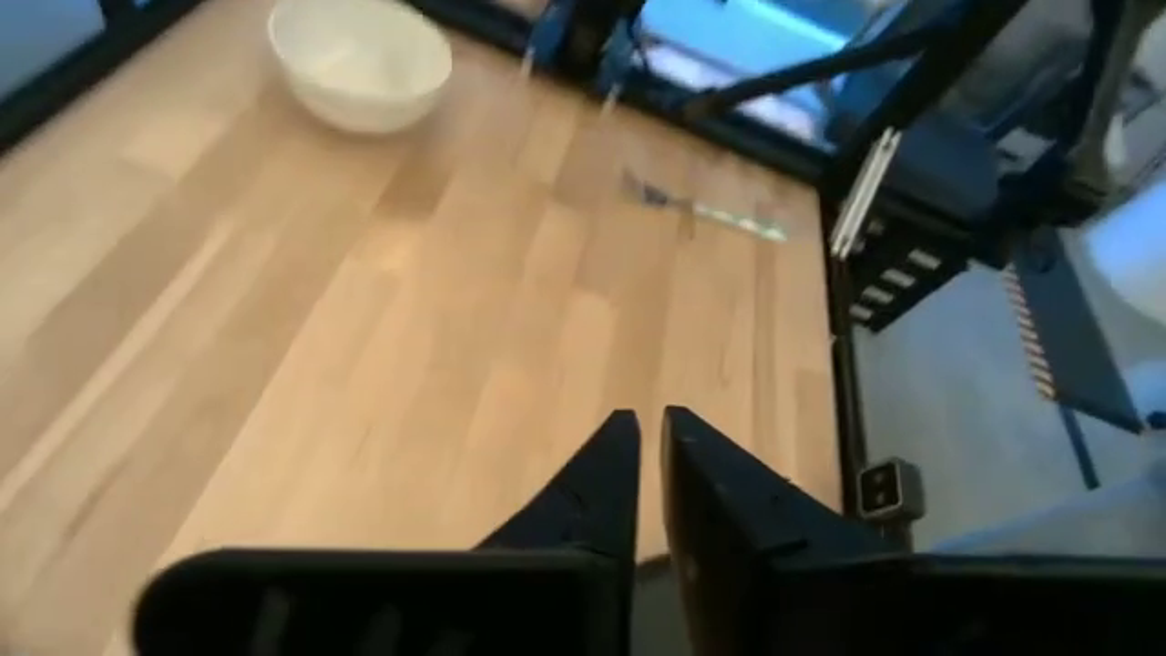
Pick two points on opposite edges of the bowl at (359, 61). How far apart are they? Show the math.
Physical span ≈ 14.4 cm
Opposite edges: (281, 67), (450, 67)
Span in the image = 450 - 281 = 169 px
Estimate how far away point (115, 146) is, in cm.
46.2
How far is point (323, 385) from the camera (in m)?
0.42
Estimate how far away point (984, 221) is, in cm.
81.3
